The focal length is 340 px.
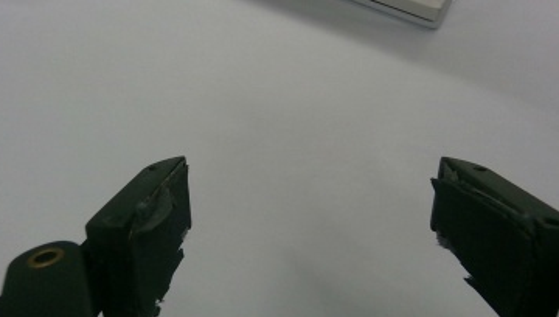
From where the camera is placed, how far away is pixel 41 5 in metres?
0.258

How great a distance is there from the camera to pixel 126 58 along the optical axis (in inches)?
9.00

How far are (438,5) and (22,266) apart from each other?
0.277 m

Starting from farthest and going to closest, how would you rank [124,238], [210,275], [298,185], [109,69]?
[109,69] → [298,185] → [210,275] → [124,238]

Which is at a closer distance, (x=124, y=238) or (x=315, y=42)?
(x=124, y=238)

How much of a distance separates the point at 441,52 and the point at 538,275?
0.212 m

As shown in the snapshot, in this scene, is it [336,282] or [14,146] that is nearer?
[336,282]

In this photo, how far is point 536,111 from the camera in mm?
214

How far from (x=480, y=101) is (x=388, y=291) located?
0.141 meters

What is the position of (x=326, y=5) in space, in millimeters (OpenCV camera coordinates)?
(37, -120, 264)

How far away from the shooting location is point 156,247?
0.247ft

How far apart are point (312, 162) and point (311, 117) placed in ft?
0.105

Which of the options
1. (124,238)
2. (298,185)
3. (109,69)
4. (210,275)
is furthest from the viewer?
(109,69)

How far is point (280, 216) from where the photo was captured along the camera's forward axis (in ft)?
0.560

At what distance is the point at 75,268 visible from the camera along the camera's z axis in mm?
61

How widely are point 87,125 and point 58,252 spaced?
154 mm

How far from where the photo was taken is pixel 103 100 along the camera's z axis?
20.8 centimetres

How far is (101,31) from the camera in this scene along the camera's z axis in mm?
243

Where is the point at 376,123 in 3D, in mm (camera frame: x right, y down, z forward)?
(59, -21, 204)

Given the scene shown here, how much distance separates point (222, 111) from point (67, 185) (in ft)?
0.303

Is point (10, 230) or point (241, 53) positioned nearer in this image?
point (10, 230)

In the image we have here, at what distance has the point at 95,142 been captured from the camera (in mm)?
191

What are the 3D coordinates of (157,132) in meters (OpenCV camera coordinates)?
(-0.071, -0.015, 0.196)
